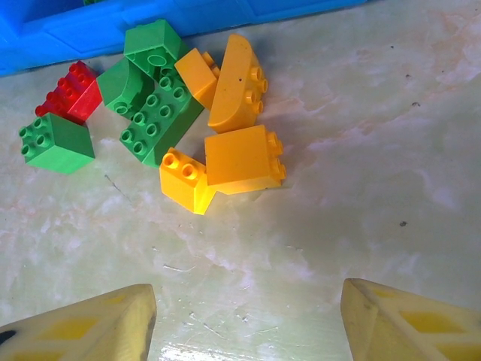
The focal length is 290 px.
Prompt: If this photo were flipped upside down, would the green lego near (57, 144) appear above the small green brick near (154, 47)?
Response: yes

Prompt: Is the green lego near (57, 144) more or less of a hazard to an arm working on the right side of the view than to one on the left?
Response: less

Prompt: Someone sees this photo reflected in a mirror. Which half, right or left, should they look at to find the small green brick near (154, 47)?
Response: right

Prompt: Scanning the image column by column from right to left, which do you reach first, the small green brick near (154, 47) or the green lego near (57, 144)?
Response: the small green brick

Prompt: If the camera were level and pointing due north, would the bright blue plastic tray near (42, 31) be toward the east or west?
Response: west

